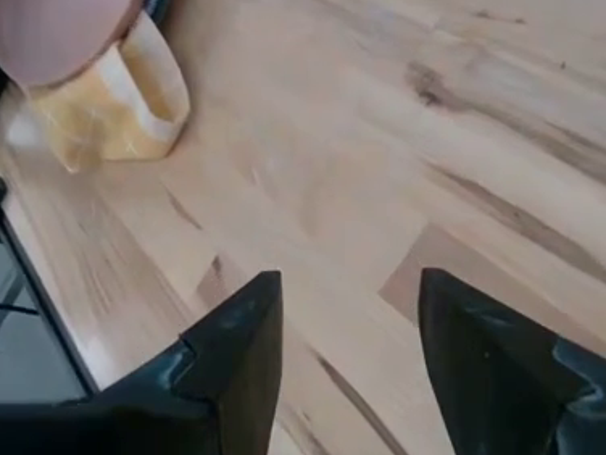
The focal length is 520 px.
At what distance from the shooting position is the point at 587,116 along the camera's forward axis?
210 millimetres

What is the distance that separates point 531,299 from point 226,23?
0.265 metres

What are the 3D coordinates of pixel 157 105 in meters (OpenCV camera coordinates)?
(-0.101, -0.085, 0.357)

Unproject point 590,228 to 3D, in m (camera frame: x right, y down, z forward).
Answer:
(0.113, 0.000, 0.203)

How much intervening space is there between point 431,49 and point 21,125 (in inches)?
16.93

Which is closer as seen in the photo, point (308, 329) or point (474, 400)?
point (474, 400)

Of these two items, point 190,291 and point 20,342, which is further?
point 20,342

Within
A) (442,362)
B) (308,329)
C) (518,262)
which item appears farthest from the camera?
(308,329)

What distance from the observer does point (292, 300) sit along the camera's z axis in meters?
0.283

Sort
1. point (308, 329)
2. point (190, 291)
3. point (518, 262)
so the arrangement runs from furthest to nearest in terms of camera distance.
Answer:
point (190, 291) → point (308, 329) → point (518, 262)

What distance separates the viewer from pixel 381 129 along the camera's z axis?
267 mm

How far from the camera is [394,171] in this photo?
259 mm

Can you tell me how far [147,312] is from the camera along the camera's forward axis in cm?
35.2

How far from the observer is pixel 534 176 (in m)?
0.219

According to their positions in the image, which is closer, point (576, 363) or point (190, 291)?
point (576, 363)

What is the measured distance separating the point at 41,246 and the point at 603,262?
1.396 ft

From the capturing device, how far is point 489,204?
0.228 m

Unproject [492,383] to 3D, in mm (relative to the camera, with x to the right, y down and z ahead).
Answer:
(27, 22, 75)

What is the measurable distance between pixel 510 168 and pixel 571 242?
41 millimetres

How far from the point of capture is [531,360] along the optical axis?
6.7 centimetres

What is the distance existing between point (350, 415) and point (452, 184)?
11.9 centimetres

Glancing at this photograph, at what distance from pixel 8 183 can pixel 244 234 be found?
325 mm

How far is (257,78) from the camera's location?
328 millimetres
